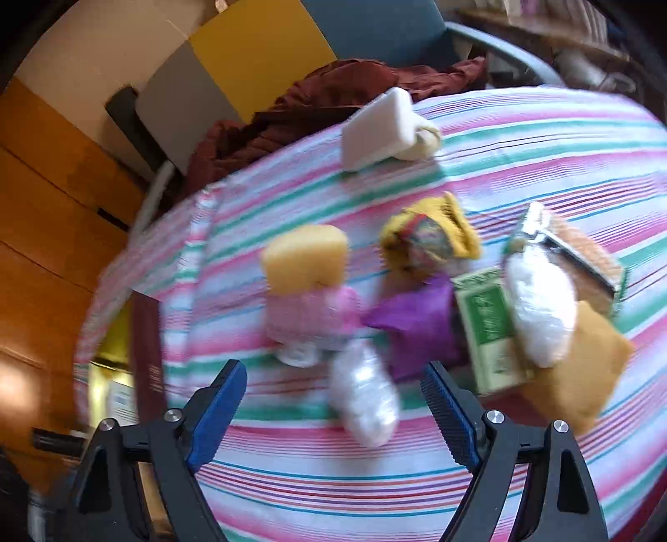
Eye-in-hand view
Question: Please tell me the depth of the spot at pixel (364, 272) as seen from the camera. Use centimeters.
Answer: 20.5 centimeters.

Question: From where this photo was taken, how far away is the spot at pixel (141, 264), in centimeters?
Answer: 44.6 centimeters.

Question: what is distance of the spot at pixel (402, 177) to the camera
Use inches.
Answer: 8.9 inches.

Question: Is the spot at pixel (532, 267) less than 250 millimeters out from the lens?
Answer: Yep.

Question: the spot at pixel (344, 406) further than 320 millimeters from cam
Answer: Nope.

